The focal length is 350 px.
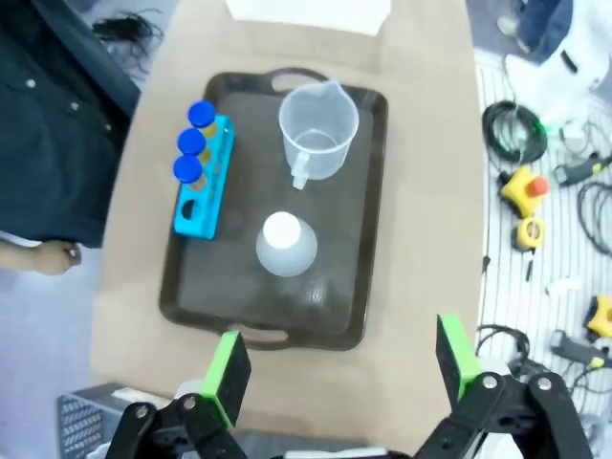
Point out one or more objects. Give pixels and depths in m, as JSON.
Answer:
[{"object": "blue rack", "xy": [202, 197], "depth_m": 0.440}]

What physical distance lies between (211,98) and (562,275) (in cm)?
80.0

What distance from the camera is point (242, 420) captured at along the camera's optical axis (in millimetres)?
454

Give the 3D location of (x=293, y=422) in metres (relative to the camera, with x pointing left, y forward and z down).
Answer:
(0.021, 0.456, 0.273)

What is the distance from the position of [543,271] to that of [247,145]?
65.5cm

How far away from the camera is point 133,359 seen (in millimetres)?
464

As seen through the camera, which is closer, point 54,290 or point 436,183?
point 436,183

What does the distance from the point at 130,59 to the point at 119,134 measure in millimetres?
1297

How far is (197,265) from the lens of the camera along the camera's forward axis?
1.588 ft

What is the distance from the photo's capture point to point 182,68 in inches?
21.34

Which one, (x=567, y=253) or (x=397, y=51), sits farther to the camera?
(x=567, y=253)

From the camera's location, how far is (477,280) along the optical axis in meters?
0.494

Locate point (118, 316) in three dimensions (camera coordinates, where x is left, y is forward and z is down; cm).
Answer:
(29.4, 47.4, 12.6)

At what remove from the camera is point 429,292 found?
0.490 m

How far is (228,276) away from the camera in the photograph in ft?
1.583

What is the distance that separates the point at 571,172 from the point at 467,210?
38.9cm

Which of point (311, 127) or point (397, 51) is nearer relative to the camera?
point (311, 127)

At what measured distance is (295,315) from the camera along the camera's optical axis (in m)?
0.477
